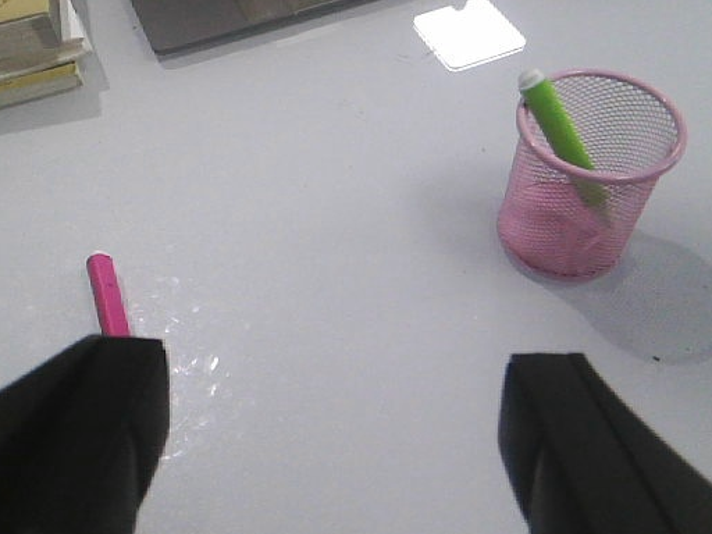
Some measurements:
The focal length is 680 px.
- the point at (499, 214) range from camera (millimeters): 450
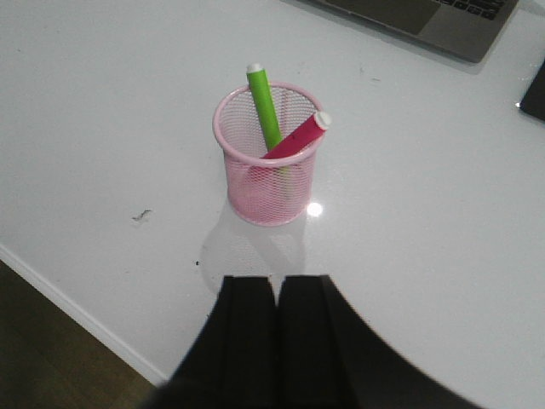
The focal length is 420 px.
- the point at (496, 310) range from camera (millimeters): 346
